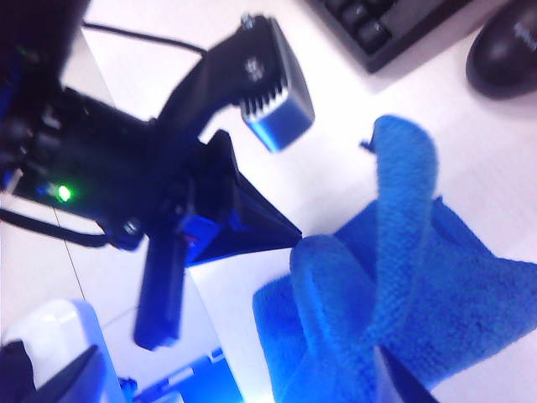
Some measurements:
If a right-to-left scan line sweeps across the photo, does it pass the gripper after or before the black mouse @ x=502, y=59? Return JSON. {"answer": "after"}
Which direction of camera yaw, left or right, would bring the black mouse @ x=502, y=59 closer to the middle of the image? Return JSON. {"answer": "right"}
